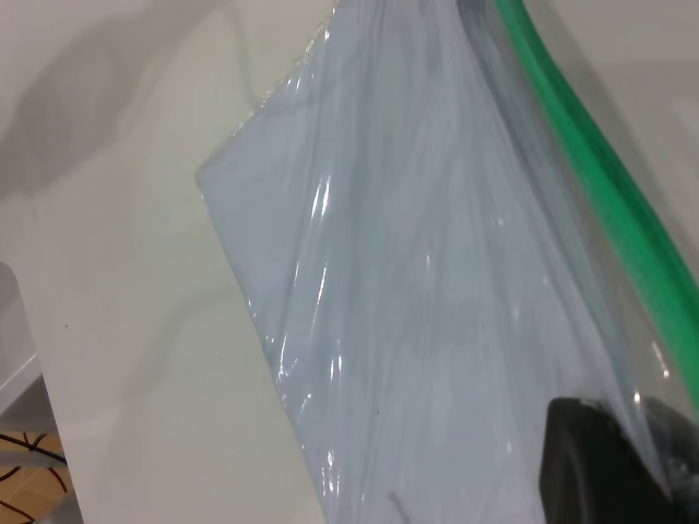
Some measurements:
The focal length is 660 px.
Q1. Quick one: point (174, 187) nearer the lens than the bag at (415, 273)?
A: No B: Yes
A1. A

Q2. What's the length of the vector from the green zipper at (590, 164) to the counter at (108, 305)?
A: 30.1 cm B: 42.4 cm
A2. A

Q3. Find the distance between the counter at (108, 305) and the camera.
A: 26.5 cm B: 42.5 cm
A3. B

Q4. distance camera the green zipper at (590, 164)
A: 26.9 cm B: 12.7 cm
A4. A

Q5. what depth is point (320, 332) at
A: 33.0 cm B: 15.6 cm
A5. A

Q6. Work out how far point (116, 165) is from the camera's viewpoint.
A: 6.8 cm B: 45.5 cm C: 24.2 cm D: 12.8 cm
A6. B

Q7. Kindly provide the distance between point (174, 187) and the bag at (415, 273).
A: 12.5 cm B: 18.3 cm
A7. B

